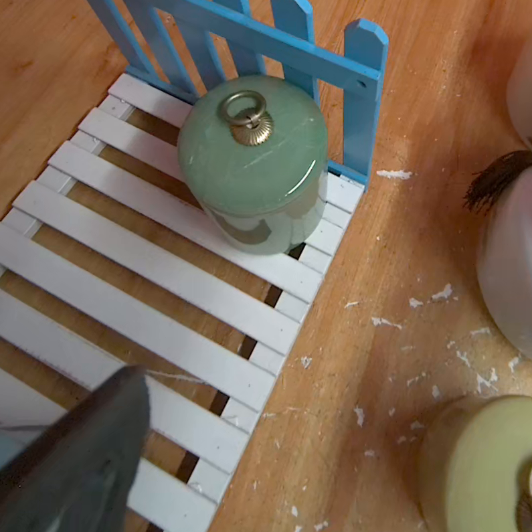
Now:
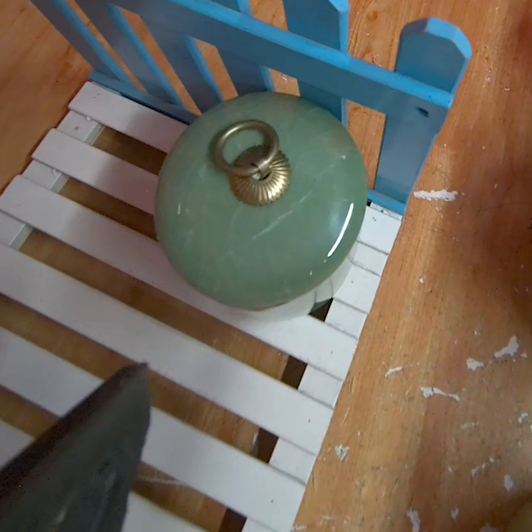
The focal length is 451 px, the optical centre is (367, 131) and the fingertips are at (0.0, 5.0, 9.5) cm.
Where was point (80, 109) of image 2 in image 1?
[117, 94]
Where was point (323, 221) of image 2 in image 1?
[295, 159]
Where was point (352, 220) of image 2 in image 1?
[317, 163]
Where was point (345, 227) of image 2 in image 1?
[312, 167]
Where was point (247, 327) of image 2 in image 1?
[239, 260]
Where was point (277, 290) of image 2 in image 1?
[260, 204]
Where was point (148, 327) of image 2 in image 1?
[163, 256]
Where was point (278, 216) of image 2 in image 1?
[263, 153]
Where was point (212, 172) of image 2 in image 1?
[218, 123]
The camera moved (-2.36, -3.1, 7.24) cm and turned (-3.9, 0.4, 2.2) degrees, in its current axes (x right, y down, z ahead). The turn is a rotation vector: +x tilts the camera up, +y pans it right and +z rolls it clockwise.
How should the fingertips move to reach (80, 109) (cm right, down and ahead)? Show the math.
Match in image 1: (117, 94)
Lens distortion: small
Without the rotation = (117, 94) rotated by (3.9, -0.4, -2.2) degrees = (109, 73)
Disparity in y = 73 - 109 = -36 px
Pixels from centre = 73 - 131 = -58 px
Depth = (focal length * move down - pixels from centre * move ahead) / disparity = (451 * (-3.1) - (-58) * 7.24) / (-36) = (-1398.1 - (-419.92)) / (-36) = -978.18 / (-36) = 27.2 cm
Right of the camera ~ -17.4 cm
Down from the camera ~ -1.2 cm
From the fingertips = (right, down, depth) - fingertips = (-17.4, -1.2, 27.2) - (0.0, 5.0, 9.5) = (-17.4, -6.2, 17.7) cm
Would closing now pinch that exact spot? no
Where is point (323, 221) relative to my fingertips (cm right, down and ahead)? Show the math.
Match in image 1: (295, 159)
Lens distortion: small
Without the rotation = (295, 159) rotated by (3.9, -0.4, -2.2) degrees = (292, 131)
Disparity in y = 131 - 221 = -90 px
Pixels from centre = 131 - 131 = 0 px
Depth = (focal length * move down - pixels from centre * move ahead) / disparity = (451 * (-3.1) - 0 * 7.24) / (-90) = (-1398.1 - 0) / (-90) = -1398.1 / (-90) = 15.5 cm
Right of the camera ~ -1.5 cm
Down from the camera ~ 2.9 cm
From the fingertips = (right, down, depth) - fingertips = (-1.5, 2.9, 15.5) - (0.0, 5.0, 9.5) = (-1.5, -2.1, 6.0) cm
Would closing now pinch that exact spot? no
